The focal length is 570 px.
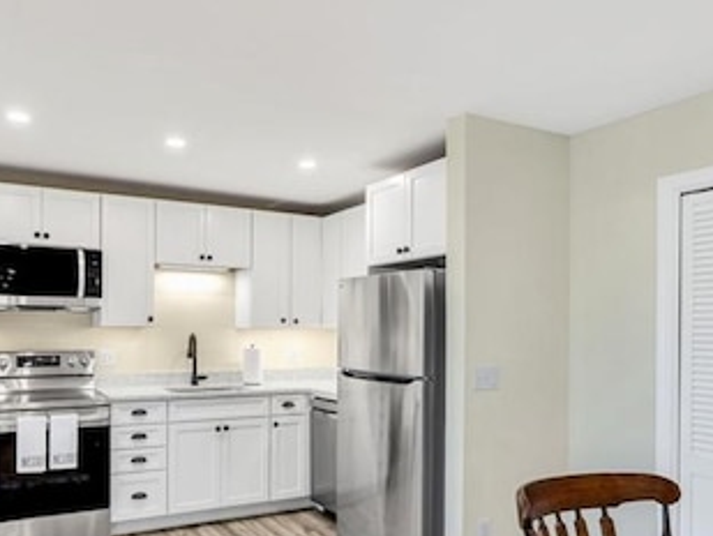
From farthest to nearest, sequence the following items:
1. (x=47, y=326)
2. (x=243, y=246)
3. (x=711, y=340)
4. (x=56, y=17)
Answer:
(x=243, y=246) → (x=47, y=326) → (x=711, y=340) → (x=56, y=17)

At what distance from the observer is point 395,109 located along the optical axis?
2.96 m

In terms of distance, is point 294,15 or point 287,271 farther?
point 287,271

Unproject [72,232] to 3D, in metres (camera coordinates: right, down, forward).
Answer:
(-1.92, -0.24, 3.61)

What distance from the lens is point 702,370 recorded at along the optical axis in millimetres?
2928

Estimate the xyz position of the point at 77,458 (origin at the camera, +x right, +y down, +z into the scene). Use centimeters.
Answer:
(-171, 116, 314)

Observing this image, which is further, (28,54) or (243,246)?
(243,246)

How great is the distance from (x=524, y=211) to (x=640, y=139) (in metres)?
0.61

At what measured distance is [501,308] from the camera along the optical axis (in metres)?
3.13

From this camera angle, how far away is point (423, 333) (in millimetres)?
3028

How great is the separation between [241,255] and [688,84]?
2.81m

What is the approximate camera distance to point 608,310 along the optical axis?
326cm

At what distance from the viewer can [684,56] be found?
2.63 meters

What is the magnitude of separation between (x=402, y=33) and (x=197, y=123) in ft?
4.03

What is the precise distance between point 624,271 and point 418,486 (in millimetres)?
1510

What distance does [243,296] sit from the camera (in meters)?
4.44

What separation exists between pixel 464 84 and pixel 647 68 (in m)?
0.71

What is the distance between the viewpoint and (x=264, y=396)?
4.02 meters

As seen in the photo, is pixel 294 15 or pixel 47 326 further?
pixel 47 326

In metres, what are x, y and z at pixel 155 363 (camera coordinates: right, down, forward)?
(-1.56, 0.74, 4.14)

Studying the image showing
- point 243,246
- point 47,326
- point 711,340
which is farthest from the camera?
point 243,246

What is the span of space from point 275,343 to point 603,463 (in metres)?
2.60

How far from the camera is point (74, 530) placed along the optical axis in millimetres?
3116
